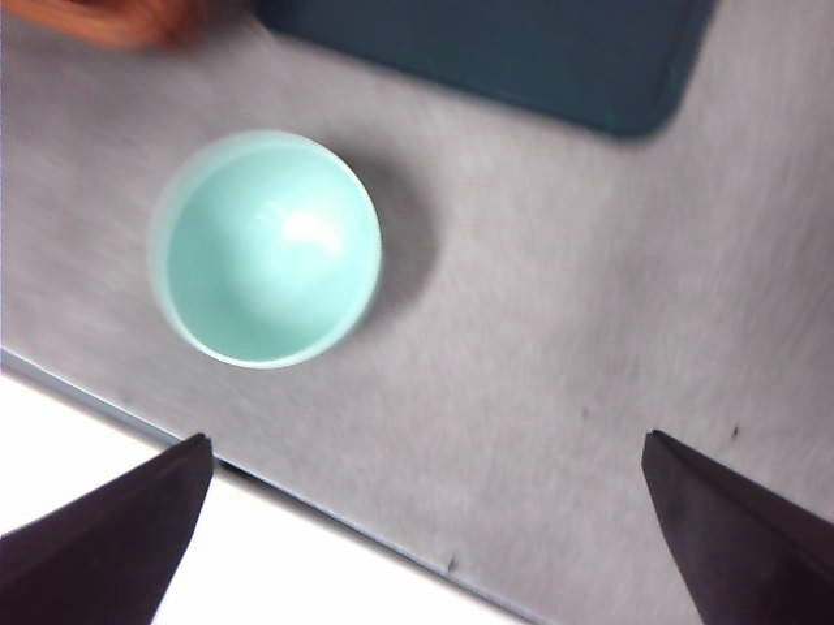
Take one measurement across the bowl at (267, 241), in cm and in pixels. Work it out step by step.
Physical size ≈ 12.9 cm
Edges: (265, 132), (265, 367)
Size in the image = 367 - 132 = 235 px
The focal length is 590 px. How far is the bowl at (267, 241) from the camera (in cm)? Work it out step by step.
Depth = focal length · physical size / size in the image = 590 · 12.9 / 235 = 32.4 cm
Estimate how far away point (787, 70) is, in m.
0.32
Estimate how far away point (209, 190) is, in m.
0.32
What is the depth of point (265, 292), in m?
0.35
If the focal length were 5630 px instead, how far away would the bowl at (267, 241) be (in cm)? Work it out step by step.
Depth = focal length · physical size / size in the image = 5630 · 12.9 / 235 = 309.1 cm
